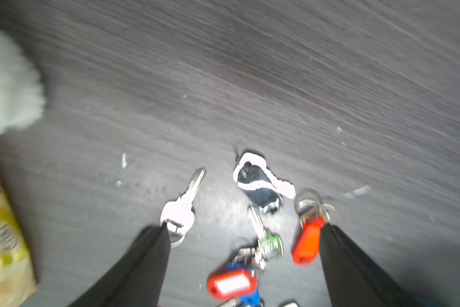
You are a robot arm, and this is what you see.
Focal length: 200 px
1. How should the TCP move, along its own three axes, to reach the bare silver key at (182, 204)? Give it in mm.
left by 44 mm, then down by 30 mm, then forward by 49 mm
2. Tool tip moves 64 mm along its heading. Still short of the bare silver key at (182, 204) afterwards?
no
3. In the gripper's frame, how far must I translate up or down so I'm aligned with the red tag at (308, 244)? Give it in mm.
down by 70 mm
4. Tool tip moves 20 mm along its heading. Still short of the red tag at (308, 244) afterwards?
yes
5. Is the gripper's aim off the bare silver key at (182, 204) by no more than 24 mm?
no
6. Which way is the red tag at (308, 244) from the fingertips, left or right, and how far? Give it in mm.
right by 58 mm
